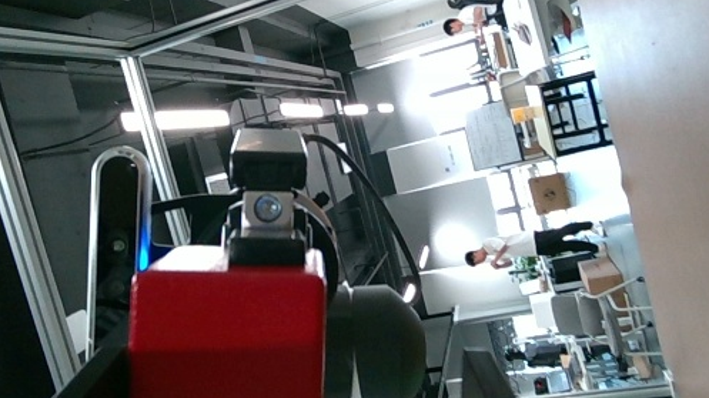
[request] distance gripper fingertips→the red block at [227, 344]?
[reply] Around 0.030 metres
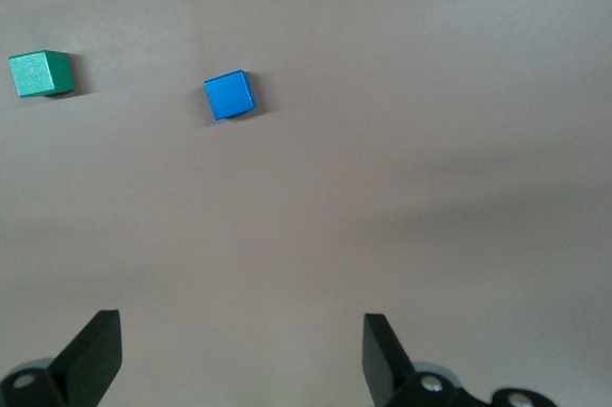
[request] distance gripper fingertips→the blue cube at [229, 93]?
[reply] Around 0.368 metres
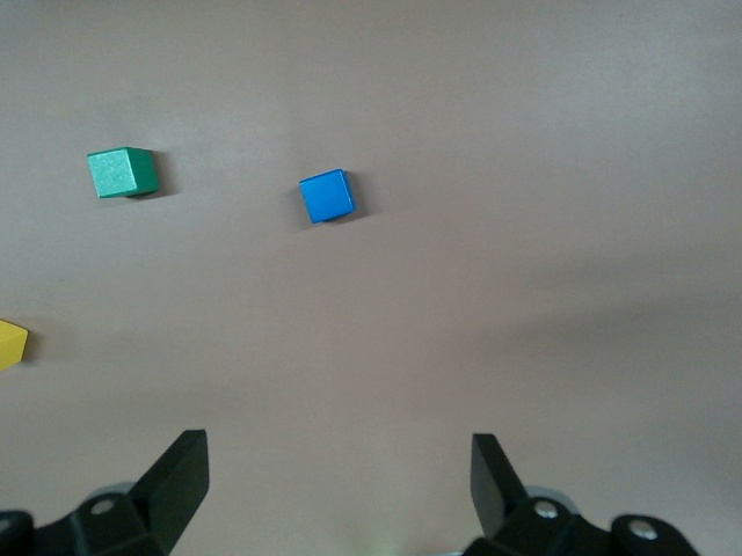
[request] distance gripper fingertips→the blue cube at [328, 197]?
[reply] Around 0.369 metres
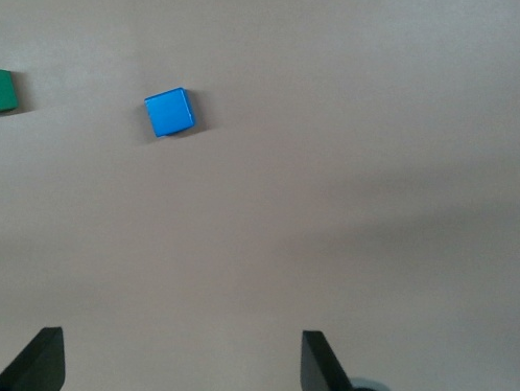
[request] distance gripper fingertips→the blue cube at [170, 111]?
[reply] Around 0.367 metres
